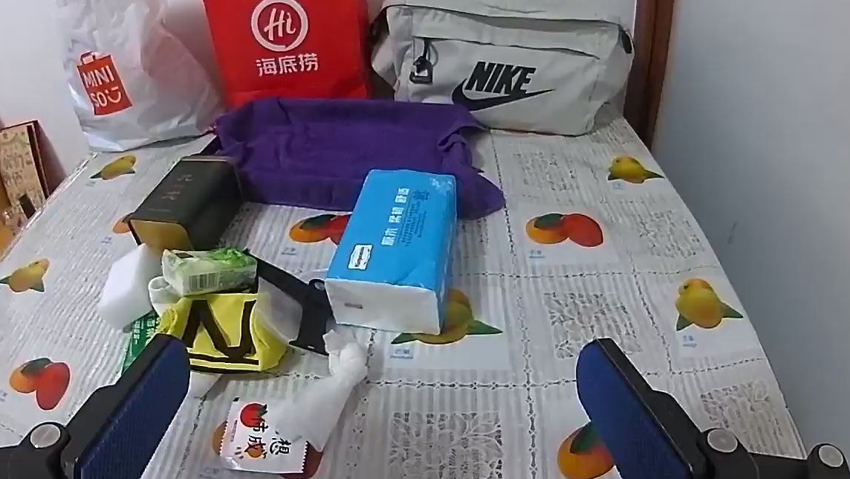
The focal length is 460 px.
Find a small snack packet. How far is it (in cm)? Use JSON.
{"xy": [252, 445], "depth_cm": 28.2}
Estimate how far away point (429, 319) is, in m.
0.352
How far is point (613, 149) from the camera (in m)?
0.583
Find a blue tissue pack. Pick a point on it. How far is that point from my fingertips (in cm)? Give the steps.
Where the fingertips would meet: at (387, 334), depth ≈ 12.9 cm
Blue tissue pack: at (388, 274), depth ≈ 34.4 cm
Ahead = object depth - fingertip depth = 34.4 - 12.9 = 21.5 cm
Right of the fingertips ≈ 0.3 cm
Down from the fingertips ≈ 1.3 cm
Distance = √(ahead² + right² + down²) = √(21.5² + 0.3² + 1.3²) = 21.5 cm
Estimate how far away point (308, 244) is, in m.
0.468
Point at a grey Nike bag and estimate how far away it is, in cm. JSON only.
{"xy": [524, 62], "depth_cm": 57.8}
